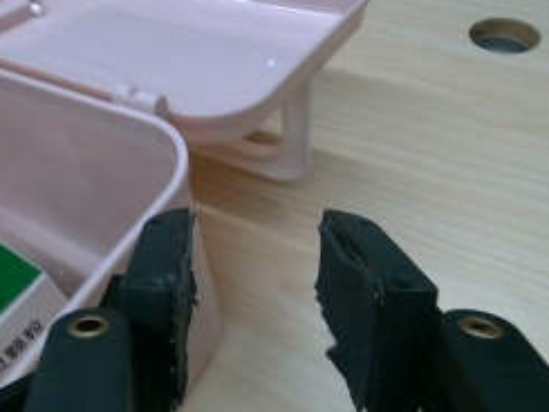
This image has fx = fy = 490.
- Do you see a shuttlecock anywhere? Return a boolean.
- false
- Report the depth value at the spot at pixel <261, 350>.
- 0.244 m
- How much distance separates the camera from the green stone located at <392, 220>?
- not in view
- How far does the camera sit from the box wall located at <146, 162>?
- 0.180 m
